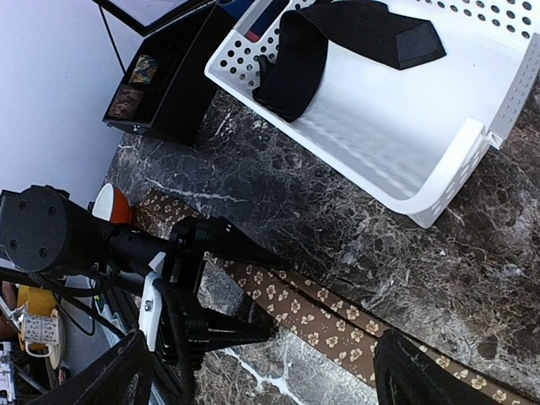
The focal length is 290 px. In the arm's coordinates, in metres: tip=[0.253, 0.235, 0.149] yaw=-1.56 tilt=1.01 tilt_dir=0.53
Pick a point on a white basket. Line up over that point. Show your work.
White basket: pixel (409, 132)
Spot straight below the gripper: (376, 324)
Offset right in the picture ≈ 0.052 m
Offset up in the picture ≈ 0.149 m
Picture right, in the arm's axes = (cos(yaw), sin(yaw)) = (cos(-1.56), sin(-1.56)) = (0.011, -1.000)
Picture up, in the arm's axes = (-sin(yaw), cos(yaw)) = (1.000, 0.011)
Move = offset right · picture right + offset up · picture up = 0.052 · (0.011, -1.000) + 0.149 · (1.000, 0.011) = (0.150, -0.050) m
Goal = tip + move = (0.253, 0.235) + (0.150, -0.050) = (0.403, 0.185) m
Length of the move = √(0.150² + (-0.050)²) = 0.158 m
Lined up before moving (within 0.02 m)? 0.158 ≥ 0.02, so no
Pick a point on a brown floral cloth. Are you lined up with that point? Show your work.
Brown floral cloth: pixel (332, 324)
Spot straight below the gripper: (376, 324)
Offset right in the picture ≈ -0.036 m
Offset up in the picture ≈ 0.002 m
Picture right, in the arm's axes = (cos(yaw), sin(yaw)) = (cos(-1.56), sin(-1.56)) = (0.011, -1.000)
Picture up, in the arm's axes = (-sin(yaw), cos(yaw)) = (1.000, 0.011)
Move = offset right · picture right + offset up · picture up = -0.036 · (0.011, -1.000) + 0.002 · (1.000, 0.011) = (0.002, 0.036) m
Goal = tip + move = (0.253, 0.235) + (0.002, 0.036) = (0.255, 0.271) m
Length of the move = √(0.002² + 0.036²) = 0.036 m
Lined up (within 0.02 m)? 0.036 ≥ 0.02, so no
